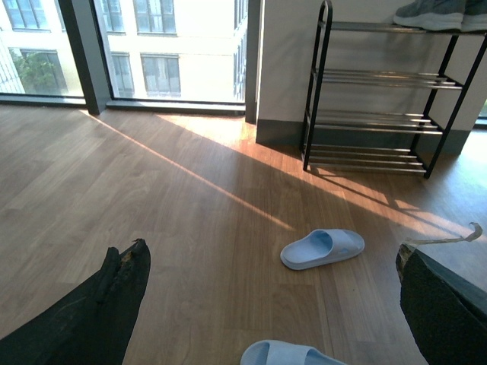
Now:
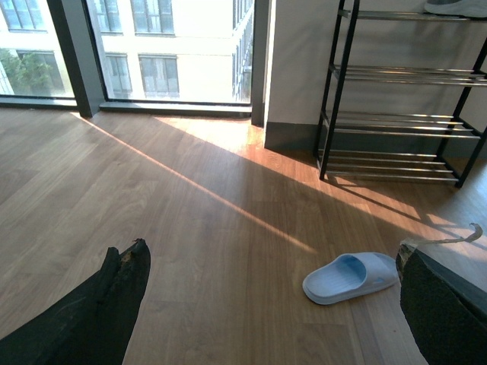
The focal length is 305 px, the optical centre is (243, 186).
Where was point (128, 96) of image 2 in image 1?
[132, 95]
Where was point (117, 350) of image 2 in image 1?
on the gripper
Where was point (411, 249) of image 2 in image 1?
on the gripper
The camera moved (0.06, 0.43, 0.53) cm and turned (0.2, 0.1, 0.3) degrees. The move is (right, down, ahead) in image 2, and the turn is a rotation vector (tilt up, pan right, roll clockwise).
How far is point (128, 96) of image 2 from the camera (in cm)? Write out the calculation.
Same point in image 1: (132, 95)
Lens distortion: small
Without the rotation = (132, 95) rotated by (-0.2, -0.1, -0.3) degrees = (131, 97)
Shift in x = 131 - 128 = 3 px, too small to triangulate
Depth by eye ≈ 163.0 cm
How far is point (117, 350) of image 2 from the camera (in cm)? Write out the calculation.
Same point in image 1: it moves with the camera, so can't triangulate
Depth by eye ≈ 8.0 cm
